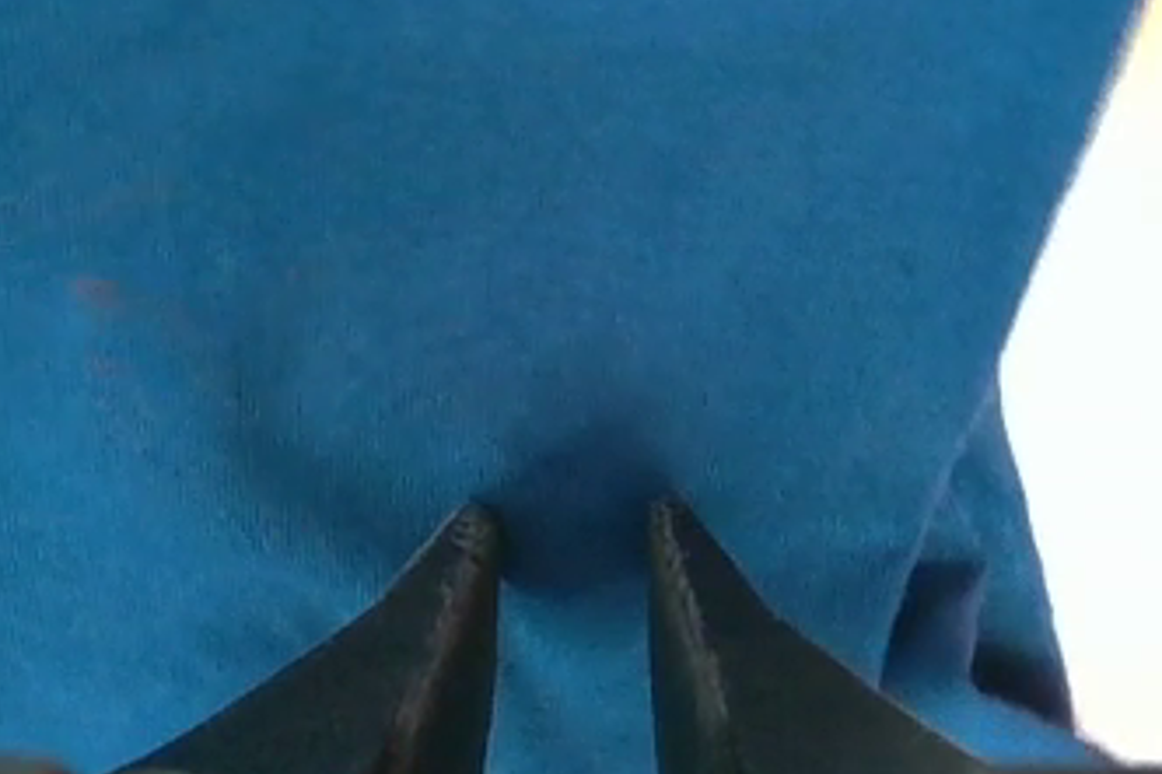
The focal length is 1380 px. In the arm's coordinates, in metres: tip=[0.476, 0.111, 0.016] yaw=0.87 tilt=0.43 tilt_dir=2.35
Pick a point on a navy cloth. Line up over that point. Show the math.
Navy cloth: pixel (187, 40)
Going straight down, the gripper lands at: (569, 528)
Gap right in the image ≈ -0.035 m
Gap up in the image ≈ 0.053 m
Image right, in the arm's axes = (cos(yaw), sin(yaw)) = (cos(0.87), sin(0.87)) = (0.645, 0.764)
Image up, in the arm's axes = (-sin(yaw), cos(yaw)) = (-0.764, 0.645)
Move = gap right · image right + gap up · image up = -0.035 · (0.645, 0.764) + 0.053 · (-0.764, 0.645) = (-0.063, 0.007) m
New position = tip + move = (0.476, 0.111) + (-0.063, 0.007) = (0.413, 0.118) m
Length of the move = √((-0.063)² + 0.007²) = 0.063 m
Lined up already (within 0.02 m)? 0.063 ≥ 0.02, so no
